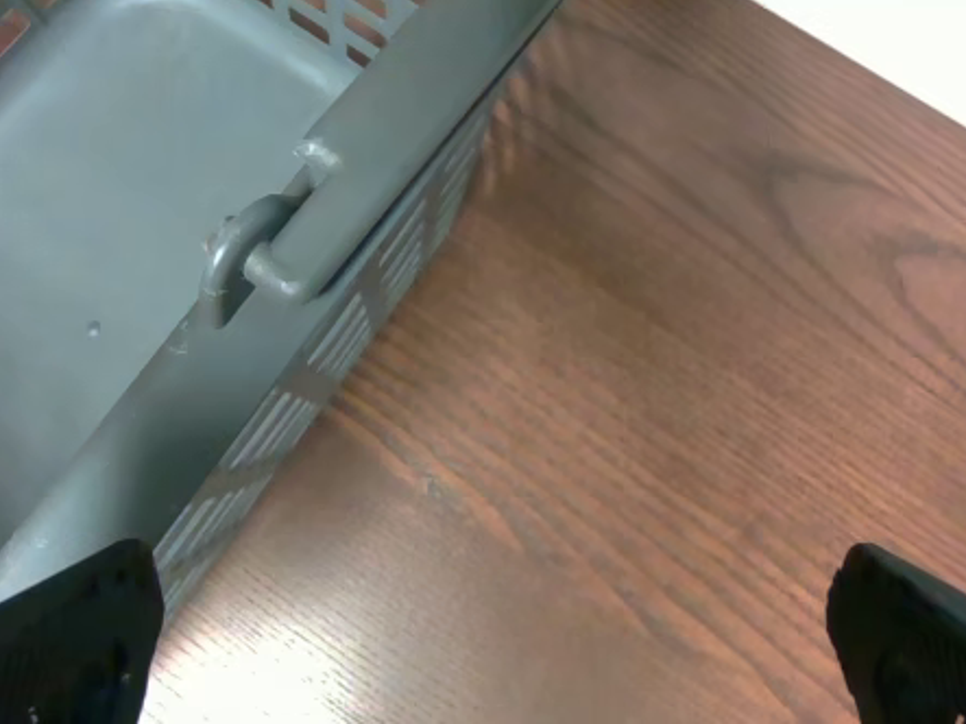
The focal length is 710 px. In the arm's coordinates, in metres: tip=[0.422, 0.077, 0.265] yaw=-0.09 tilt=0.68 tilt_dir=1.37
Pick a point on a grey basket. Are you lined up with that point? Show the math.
Grey basket: at (123, 203)
Going straight down, the gripper lands at: (440, 517)
Gap right in the image ~ -0.173 m
Gap up in the image ~ 0.161 m
Image right, in the arm's axes = (cos(yaw), sin(yaw)) = (cos(-0.09), sin(-0.09)) = (0.996, -0.090)
Image up, in the arm's axes = (-sin(yaw), cos(yaw)) = (0.090, 0.996)
Move = gap right * image right + gap up * image up = -0.173 * (0.996, -0.090) + 0.161 * (0.090, 0.996) = (-0.158, 0.176) m
Target = tip + move = (0.422, 0.077) + (-0.158, 0.176) = (0.264, 0.253) m
Length of the move = sqrt((-0.158)**2 + 0.176**2) = 0.237 m
Lined up (within 0.02 m)? 0.237 >= 0.02, so no
